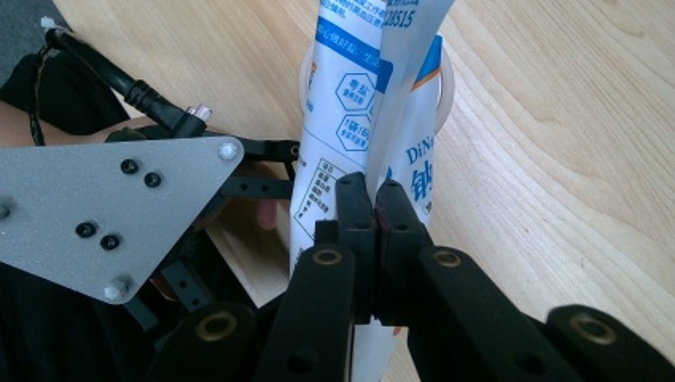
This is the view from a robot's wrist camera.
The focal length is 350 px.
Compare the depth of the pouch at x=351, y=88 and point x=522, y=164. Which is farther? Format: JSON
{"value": "point x=522, y=164"}
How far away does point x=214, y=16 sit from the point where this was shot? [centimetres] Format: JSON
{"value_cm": 27.6}
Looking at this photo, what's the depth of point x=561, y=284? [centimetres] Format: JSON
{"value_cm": 25.3}
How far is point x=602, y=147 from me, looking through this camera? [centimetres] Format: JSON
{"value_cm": 26.0}
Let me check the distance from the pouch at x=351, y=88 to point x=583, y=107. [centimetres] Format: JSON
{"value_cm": 22.7}
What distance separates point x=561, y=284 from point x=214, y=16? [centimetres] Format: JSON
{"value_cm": 33.7}
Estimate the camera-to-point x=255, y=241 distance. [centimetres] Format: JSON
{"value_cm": 25.9}
